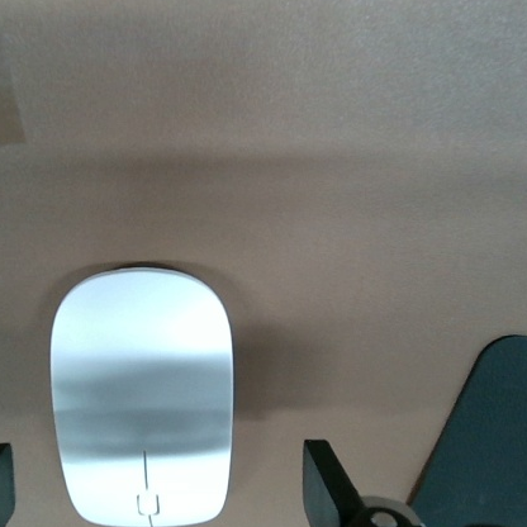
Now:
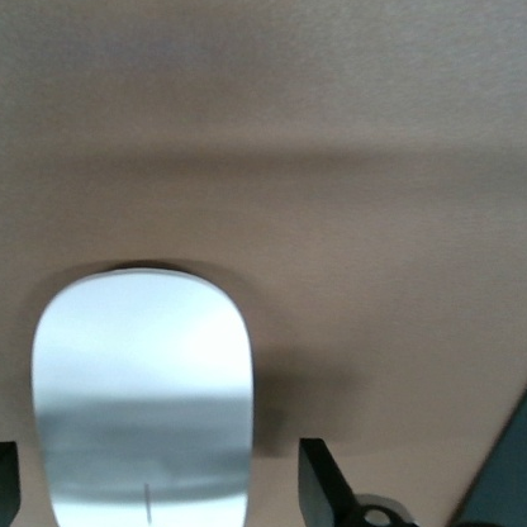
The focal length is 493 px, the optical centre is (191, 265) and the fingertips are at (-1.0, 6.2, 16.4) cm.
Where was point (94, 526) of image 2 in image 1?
[99, 490]
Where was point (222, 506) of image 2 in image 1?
[209, 468]
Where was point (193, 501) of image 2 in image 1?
[184, 460]
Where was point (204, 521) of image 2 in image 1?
[194, 484]
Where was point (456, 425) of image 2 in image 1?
[411, 404]
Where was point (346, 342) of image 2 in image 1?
[313, 331]
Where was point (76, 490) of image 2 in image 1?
[84, 453]
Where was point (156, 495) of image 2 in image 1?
[153, 460]
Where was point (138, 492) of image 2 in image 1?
[137, 456]
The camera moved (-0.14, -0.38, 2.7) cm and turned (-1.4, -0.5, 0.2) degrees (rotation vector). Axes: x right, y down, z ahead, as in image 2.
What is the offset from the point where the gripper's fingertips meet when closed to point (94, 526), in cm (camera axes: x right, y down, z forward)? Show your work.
In image 1: (99, 490)
Lens distortion: small
With the camera's turn undone = (99, 490) rotated by (1.4, 0.5, -0.2) degrees = (105, 476)
Parallax in y = 476 - 526 = -50 px
Pixels from centre = 476 - 265 = 211 px
Depth = (focal length × move down - pixels from centre × move ahead) / parallax = (493 × (-0.38) - 211 × 2.7) / (-50) = (-187.34 - 569.7) / (-50) = -757.04 / (-50) = 15.1 cm
Right of the camera = (x - centre x) × depth / focal length = (94 - 191) × 15.1 / 493 = -3.0 cm
Down from the camera = (y - centre y) × depth / focal length = (526 - 265) × 15.1 / 493 = 8.0 cm
From the fingertips = (right, down, depth) - fingertips = (-3.0, 8.0, 15.1) - (-1.0, 6.2, 16.4) = (-2.0, 1.8, -1.3) cm
Between the fingers? maybe
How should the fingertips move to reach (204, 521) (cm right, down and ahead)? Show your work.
In image 1: (194, 484)
Lens distortion: small
With the camera's turn undone = (194, 484) rotated by (1.4, 0.5, -0.2) degrees = (199, 470)
Parallax in y = 470 - 521 = -51 px
Pixels from centre = 470 - 265 = 205 px
Depth = (focal length × move down - pixels from centre × move ahead) / parallax = (493 × (-0.38) - 205 × 2.7) / (-51) = (-187.34 - 553.5) / (-51) = -740.84 / (-51) = 14.5 cm
Right of the camera = (x - centre x) × depth / focal length = (204 - 191) × 14.5 / 493 = 0.4 cm
Down from the camera = (y - centre y) × depth / focal length = (521 - 265) × 14.5 / 493 = 7.5 cm
From the fingertips = (right, down, depth) - fingertips = (0.4, 7.5, 14.5) - (-1.0, 6.2, 16.4) = (1.4, 1.3, -1.9) cm
Between the fingers? maybe
